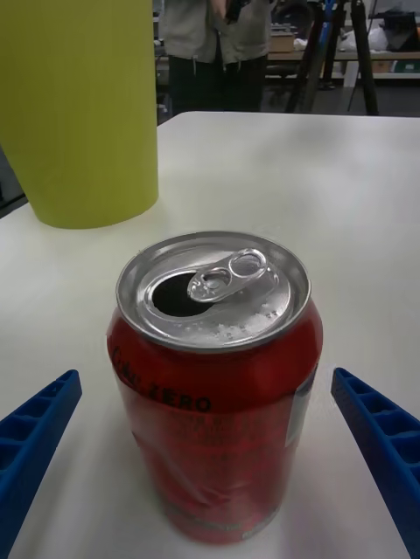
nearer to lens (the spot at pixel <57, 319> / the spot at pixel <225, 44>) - The spot at pixel <57, 319>
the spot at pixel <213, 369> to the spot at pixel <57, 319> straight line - 22.8 cm
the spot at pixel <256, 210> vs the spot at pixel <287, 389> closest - The spot at pixel <287, 389>
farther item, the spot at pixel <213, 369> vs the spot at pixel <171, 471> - The spot at pixel <171, 471>
